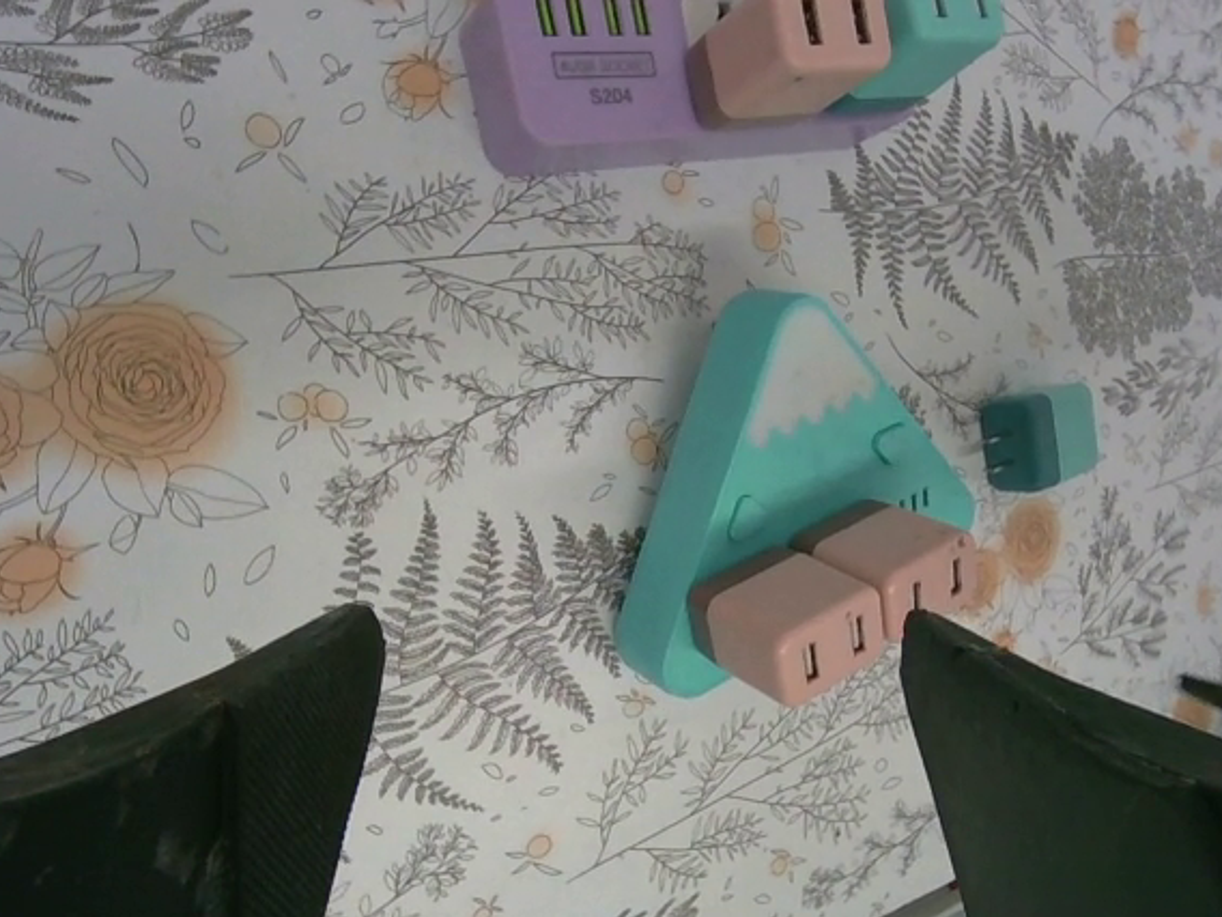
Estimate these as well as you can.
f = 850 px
Prompt: For the teal plug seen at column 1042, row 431, the stationary target, which direction must the socket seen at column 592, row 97 be moved horizontally in the image?
Response: right

Prompt: Estimate the width of the teal plug: is it above 7.6 cm?
Response: no

Prompt: Horizontal direction for moving the teal plug to the pink block seen at column 771, row 65? (left/right)
Response: left

Prompt: If the pink block seen at column 771, row 65 were slid to the teal plug, which way would it move in the image, down or up?
Response: down

Prompt: is the pink block seen at column 771, row 65 closer to the camera than the teal plug or farther? one word please
Response: closer

Prompt: Thinking about the socket, would the teal plug need to go farther away from the camera or closer to the camera to end up in the same spot?
Response: closer

